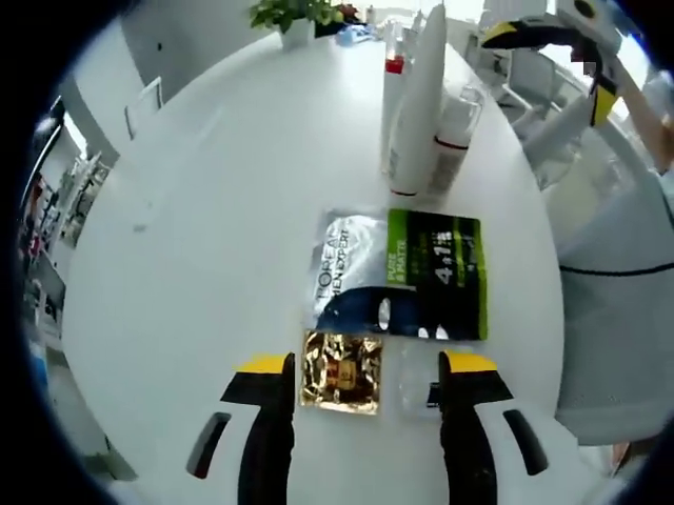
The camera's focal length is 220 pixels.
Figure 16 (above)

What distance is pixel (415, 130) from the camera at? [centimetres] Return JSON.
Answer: {"estimate_cm": 11.8}
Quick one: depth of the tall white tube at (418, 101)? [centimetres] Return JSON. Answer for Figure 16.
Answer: {"estimate_cm": 9.6}
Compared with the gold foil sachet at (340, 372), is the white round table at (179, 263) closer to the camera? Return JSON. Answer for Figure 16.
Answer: {"estimate": false}
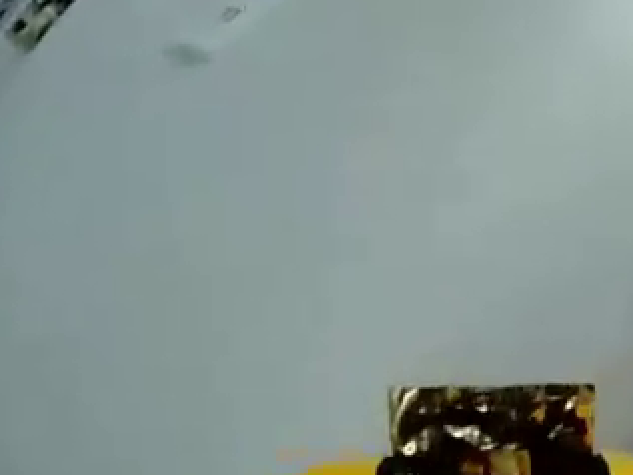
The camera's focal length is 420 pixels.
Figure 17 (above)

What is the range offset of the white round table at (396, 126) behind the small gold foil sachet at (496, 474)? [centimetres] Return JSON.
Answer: {"estimate_cm": 7.5}
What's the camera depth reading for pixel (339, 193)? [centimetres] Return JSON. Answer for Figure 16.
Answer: {"estimate_cm": 22.2}
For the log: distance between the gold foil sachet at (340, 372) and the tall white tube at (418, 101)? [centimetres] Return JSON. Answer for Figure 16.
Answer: {"estimate_cm": 19.2}
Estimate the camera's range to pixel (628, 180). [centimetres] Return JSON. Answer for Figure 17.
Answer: {"estimate_cm": 12.6}
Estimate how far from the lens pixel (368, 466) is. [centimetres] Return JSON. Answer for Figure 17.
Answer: {"estimate_cm": 9.2}
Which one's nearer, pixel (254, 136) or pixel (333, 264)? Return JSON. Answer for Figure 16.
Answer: {"estimate": "pixel (333, 264)"}
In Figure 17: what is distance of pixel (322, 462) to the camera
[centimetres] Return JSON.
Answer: {"estimate_cm": 13.2}
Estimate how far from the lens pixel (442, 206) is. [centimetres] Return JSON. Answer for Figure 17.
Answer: {"estimate_cm": 15.1}
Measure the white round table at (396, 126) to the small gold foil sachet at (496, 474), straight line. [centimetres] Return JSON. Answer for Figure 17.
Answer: {"estimate_cm": 13.9}
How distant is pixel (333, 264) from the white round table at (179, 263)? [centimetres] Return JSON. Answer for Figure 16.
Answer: {"estimate_cm": 18.9}
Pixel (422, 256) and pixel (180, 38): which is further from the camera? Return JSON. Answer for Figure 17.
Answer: {"estimate": "pixel (180, 38)"}
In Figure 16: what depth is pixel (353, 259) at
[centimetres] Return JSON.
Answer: {"estimate_cm": 19.2}
